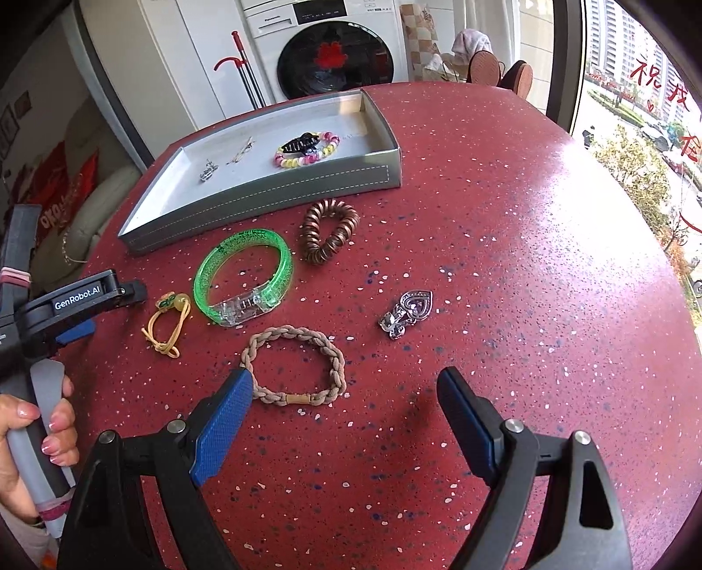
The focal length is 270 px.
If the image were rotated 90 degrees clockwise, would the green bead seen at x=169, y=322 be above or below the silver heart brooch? Above
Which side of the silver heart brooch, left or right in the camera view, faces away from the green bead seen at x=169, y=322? Right
